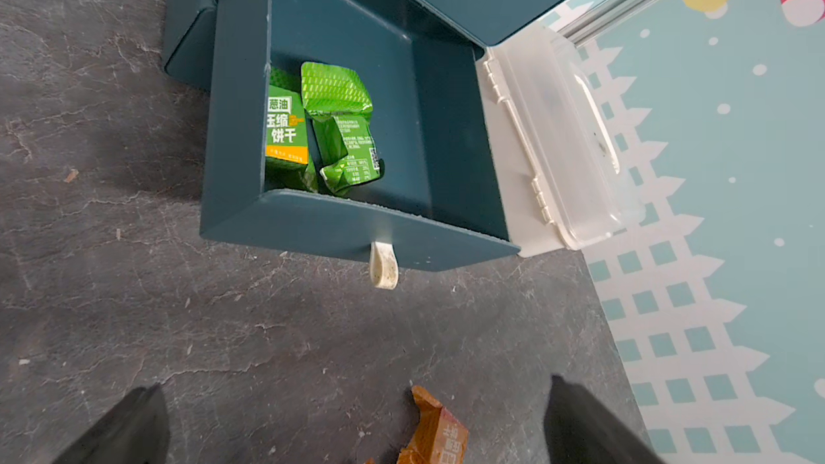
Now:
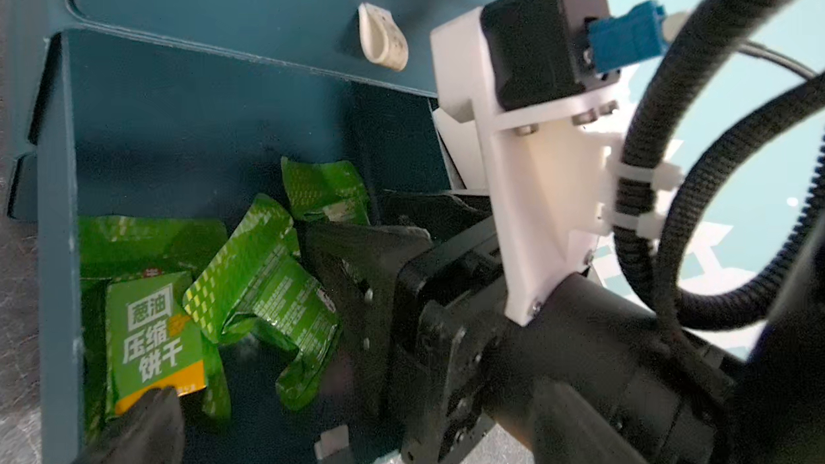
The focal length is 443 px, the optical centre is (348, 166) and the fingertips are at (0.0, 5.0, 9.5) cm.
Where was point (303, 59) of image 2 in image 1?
out of view
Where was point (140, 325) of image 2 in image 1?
[273, 111]
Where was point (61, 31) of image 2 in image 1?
out of view
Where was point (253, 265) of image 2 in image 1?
[341, 103]
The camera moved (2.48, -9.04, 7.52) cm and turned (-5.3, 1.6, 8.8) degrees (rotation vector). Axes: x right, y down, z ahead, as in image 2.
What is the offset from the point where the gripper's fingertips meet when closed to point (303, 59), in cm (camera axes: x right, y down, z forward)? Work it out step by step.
In image 1: out of view, so can't triangulate
Estimated depth ≈ 16.5 cm
Right of the camera ≈ -1.7 cm
Down from the camera ≈ -3.7 cm
From the fingertips = (right, down, depth) - fingertips = (-1.7, -3.7, 16.5) - (0.0, 5.0, 9.5) = (-1.7, -8.7, 7.0) cm
Would the fingertips close on that exact spot? no
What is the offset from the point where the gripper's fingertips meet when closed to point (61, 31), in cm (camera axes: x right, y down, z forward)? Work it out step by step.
In image 1: out of view, so can't triangulate
Estimated depth ≈ 12.3 cm
Right of the camera ≈ -8.0 cm
Down from the camera ≈ -3.5 cm
From the fingertips = (right, down, depth) - fingertips = (-8.0, -3.5, 12.3) - (0.0, 5.0, 9.5) = (-8.0, -8.5, 2.8) cm
Would the fingertips close on that exact spot? no
